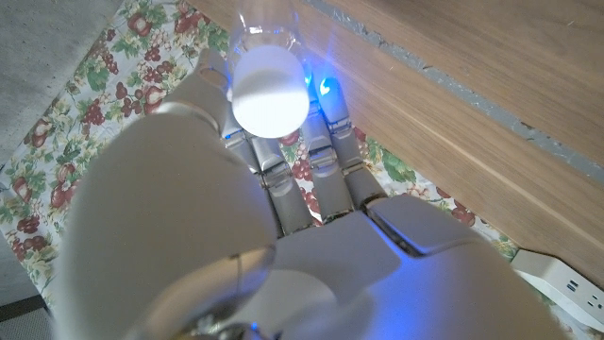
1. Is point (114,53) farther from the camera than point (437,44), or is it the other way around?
point (114,53)
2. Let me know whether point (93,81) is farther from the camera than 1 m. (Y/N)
N
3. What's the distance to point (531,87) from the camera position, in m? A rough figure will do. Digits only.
0.18
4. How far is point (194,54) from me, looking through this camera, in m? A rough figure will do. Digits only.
0.62
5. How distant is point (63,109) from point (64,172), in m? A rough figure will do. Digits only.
0.20
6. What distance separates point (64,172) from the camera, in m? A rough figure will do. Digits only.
0.64
